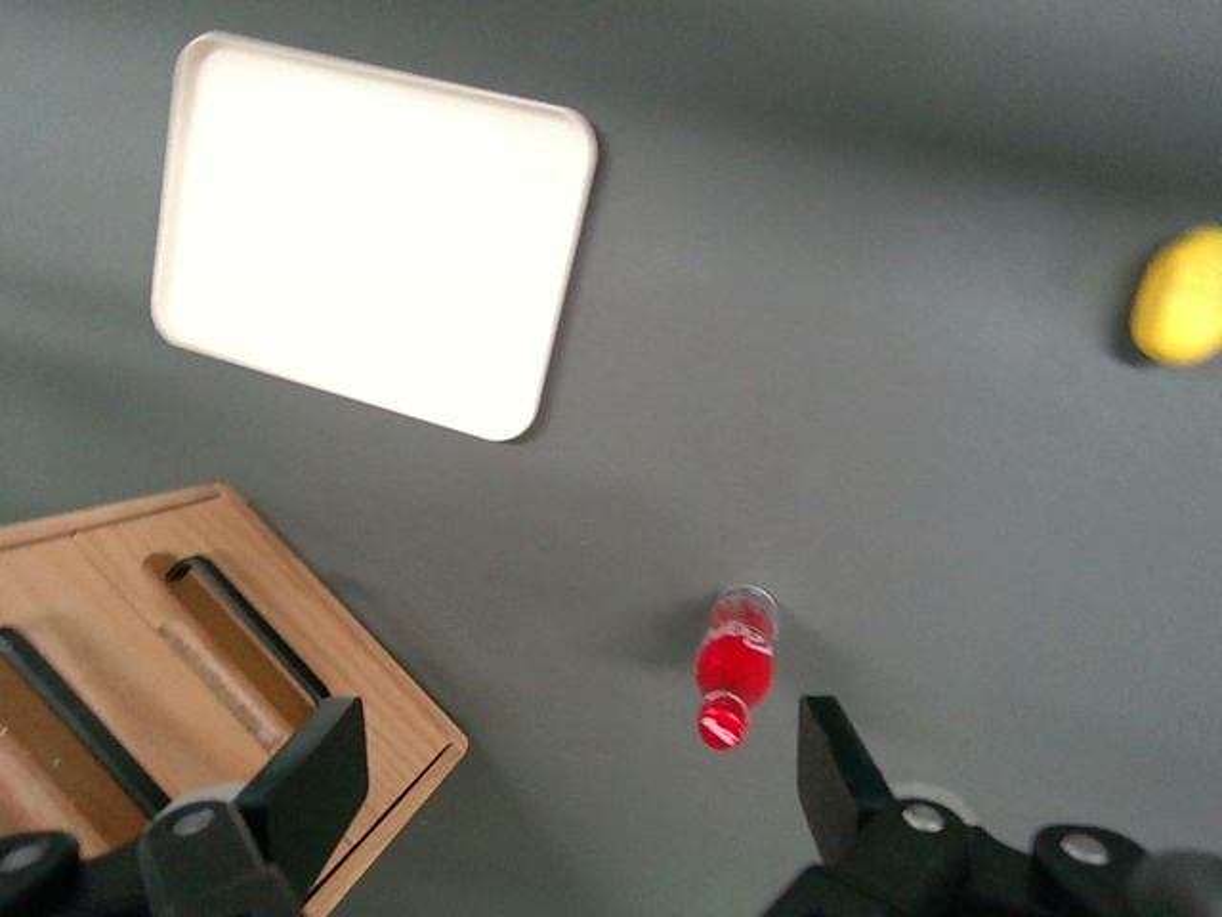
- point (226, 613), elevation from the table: 111 millimetres
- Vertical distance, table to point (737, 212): 0 millimetres
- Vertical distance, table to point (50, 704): 270 millimetres
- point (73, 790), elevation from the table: 286 millimetres
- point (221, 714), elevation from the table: 175 millimetres
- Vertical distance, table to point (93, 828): 293 millimetres
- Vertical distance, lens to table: 588 millimetres
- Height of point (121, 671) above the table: 208 millimetres
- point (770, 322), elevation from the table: 0 millimetres
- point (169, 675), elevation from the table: 184 millimetres
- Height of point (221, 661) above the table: 144 millimetres
